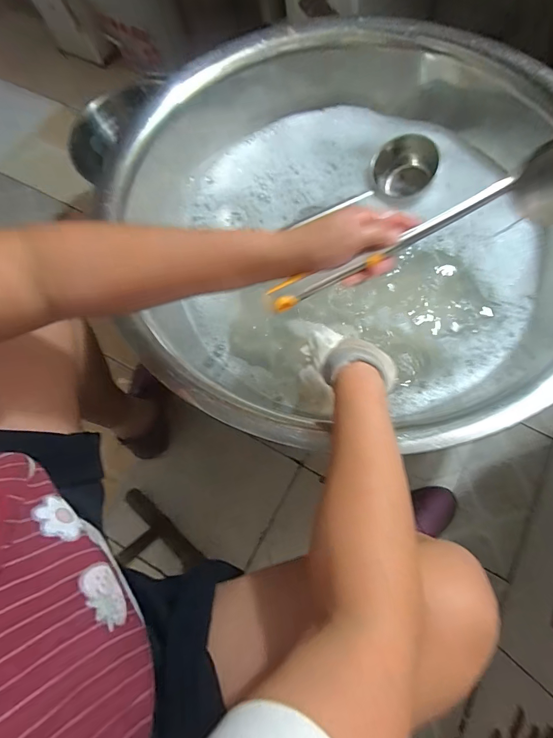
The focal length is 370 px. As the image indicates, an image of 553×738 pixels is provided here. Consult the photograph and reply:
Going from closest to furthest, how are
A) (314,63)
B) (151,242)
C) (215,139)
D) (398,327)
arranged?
1. (151,242)
2. (398,327)
3. (314,63)
4. (215,139)

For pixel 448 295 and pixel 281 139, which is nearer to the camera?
pixel 448 295

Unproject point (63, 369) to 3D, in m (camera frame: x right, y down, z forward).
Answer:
(-0.255, -0.001, 0.506)

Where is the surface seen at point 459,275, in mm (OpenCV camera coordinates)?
(315, -159, 575)

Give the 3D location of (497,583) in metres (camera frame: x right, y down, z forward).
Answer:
(0.403, 0.384, 0.613)

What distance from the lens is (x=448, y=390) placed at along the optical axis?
0.515 meters

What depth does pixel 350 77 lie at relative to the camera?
2.181 ft

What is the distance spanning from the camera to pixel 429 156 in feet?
1.955

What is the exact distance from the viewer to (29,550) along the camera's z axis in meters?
0.253

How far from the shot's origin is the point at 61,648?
0.215 meters

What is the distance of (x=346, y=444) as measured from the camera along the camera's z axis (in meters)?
0.308

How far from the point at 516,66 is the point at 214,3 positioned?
1.034m

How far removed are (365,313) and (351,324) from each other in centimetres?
2.9

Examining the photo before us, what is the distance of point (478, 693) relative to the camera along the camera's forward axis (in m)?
0.571

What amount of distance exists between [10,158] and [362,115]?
3.224 feet

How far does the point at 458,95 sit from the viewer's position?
77.1 centimetres

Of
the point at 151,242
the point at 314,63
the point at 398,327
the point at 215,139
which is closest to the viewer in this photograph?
the point at 151,242

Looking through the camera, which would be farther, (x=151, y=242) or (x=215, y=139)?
(x=215, y=139)

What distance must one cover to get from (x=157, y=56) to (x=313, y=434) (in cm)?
130.0

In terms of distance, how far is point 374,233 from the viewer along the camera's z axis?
1.100ft

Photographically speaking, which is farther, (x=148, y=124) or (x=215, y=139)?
(x=215, y=139)

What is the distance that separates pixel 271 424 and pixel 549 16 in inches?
42.67

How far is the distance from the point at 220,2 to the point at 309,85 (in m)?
0.756
